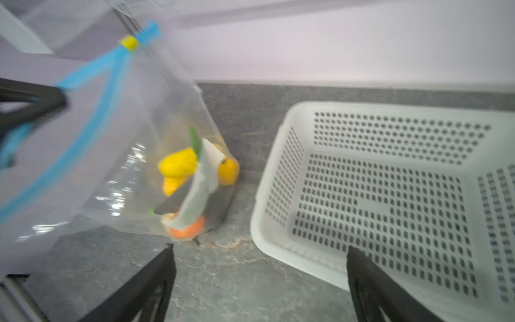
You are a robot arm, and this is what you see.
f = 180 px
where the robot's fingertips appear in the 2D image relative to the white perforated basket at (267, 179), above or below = below
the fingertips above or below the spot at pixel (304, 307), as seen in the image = above
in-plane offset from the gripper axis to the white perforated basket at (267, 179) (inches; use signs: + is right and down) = [0.6, 3.1]
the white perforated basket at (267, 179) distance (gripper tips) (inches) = 8.0
